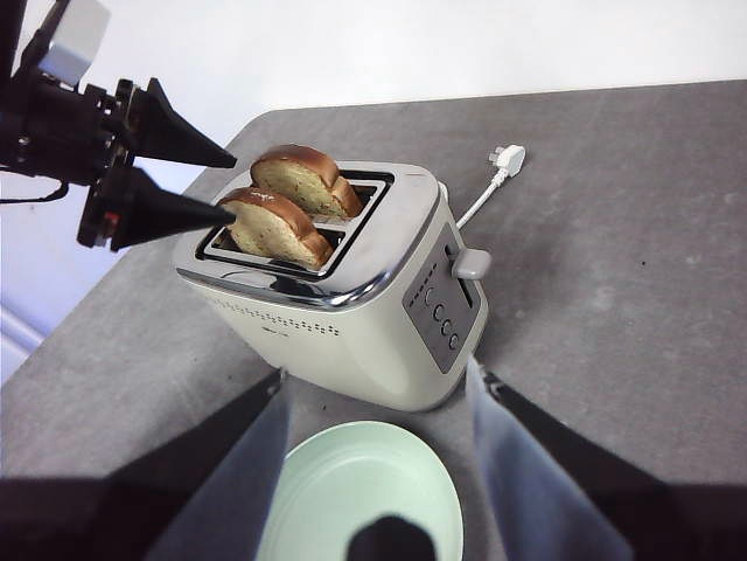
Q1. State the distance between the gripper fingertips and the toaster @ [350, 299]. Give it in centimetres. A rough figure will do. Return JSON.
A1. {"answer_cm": 24}

